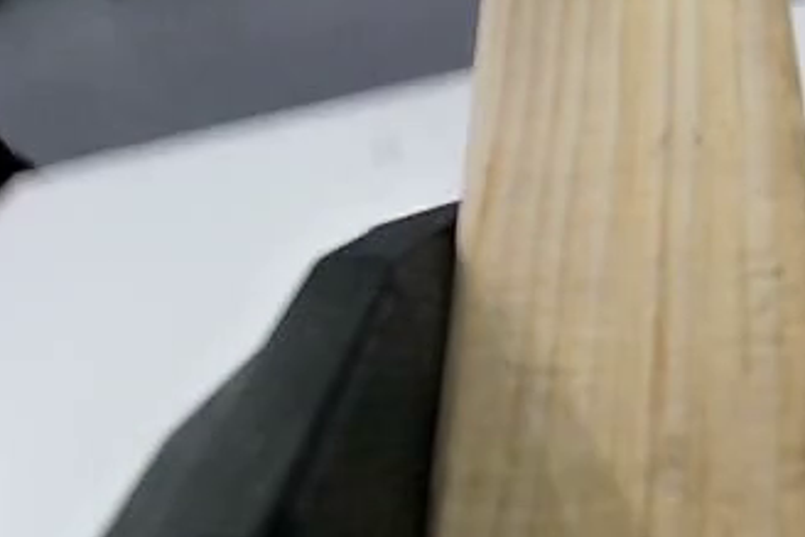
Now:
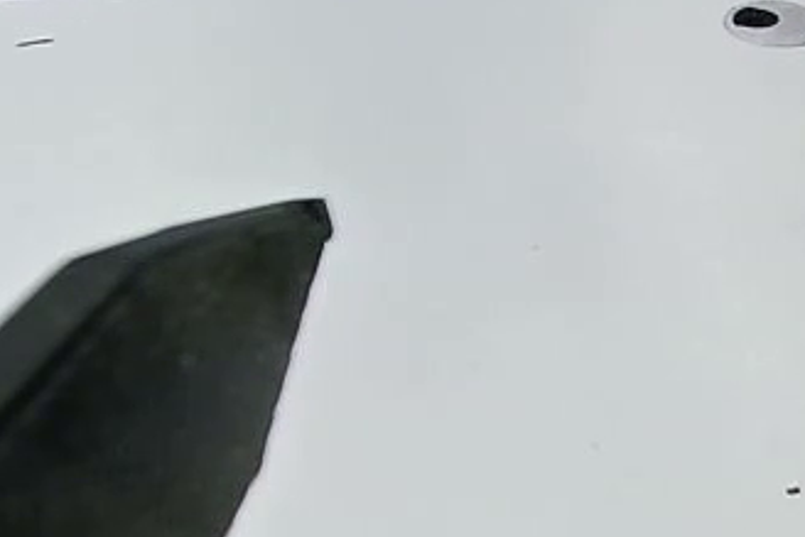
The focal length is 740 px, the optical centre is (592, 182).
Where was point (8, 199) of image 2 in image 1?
hidden
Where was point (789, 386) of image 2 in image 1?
out of view
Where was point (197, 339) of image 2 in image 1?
on the gripper
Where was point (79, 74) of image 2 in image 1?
[419, 169]
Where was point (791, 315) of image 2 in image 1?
out of view
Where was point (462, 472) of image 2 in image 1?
out of view
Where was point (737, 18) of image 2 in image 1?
out of view
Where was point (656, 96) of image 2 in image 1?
out of view
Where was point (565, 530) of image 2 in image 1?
out of view
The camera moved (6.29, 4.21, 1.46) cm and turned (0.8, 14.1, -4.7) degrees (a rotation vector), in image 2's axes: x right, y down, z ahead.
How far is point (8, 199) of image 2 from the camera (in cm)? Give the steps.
Match in image 1: hidden, so can't triangulate
Estimated depth ≈ 31.9 cm
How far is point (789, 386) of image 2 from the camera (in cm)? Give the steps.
Match in image 1: out of view, so can't triangulate
Estimated depth ≈ 23.8 cm
